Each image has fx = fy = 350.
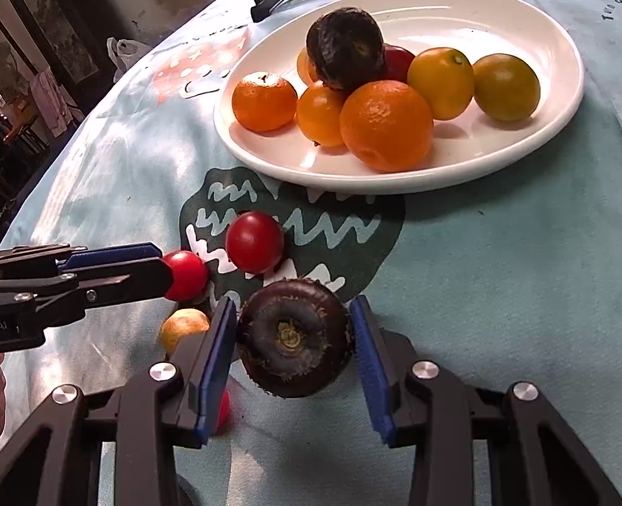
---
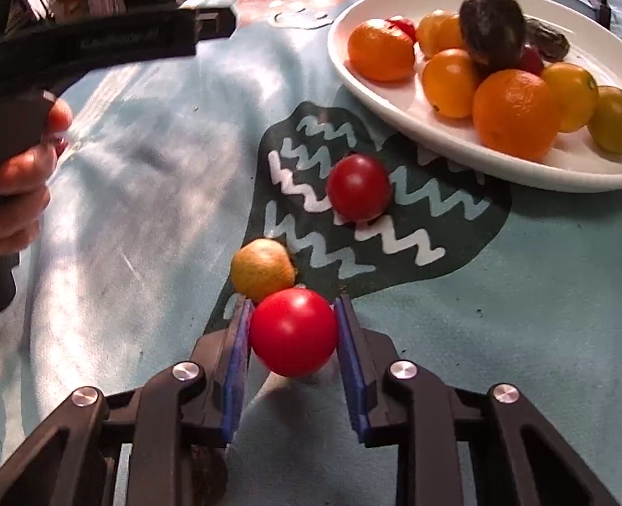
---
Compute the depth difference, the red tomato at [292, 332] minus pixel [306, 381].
-0.8 inches.
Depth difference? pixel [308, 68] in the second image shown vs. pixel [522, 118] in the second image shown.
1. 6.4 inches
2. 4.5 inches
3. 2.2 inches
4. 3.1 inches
2. 4.5 inches
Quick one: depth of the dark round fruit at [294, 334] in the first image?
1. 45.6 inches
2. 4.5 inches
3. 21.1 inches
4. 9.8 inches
2. 4.5 inches
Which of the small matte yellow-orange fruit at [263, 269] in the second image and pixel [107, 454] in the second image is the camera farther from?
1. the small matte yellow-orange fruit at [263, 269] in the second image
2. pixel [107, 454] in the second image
1. the small matte yellow-orange fruit at [263, 269] in the second image
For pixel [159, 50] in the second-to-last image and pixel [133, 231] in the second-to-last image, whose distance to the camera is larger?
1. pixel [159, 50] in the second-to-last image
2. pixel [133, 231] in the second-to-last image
1. pixel [159, 50] in the second-to-last image
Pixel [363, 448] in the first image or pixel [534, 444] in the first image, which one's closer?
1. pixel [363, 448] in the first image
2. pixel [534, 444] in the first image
2. pixel [534, 444] in the first image
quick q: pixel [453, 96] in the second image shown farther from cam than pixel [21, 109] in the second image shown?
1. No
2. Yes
2. Yes
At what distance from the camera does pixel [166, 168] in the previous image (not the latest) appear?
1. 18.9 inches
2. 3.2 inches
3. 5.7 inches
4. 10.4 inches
4. 10.4 inches
